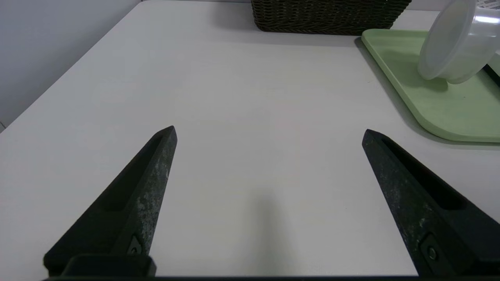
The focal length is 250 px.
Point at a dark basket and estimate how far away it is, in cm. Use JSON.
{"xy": [323, 16], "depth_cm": 40.9}
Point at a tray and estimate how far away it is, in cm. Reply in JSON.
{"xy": [455, 109], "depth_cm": 28.7}
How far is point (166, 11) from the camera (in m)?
0.50
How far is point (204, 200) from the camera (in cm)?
19.6
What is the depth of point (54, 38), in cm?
34.1
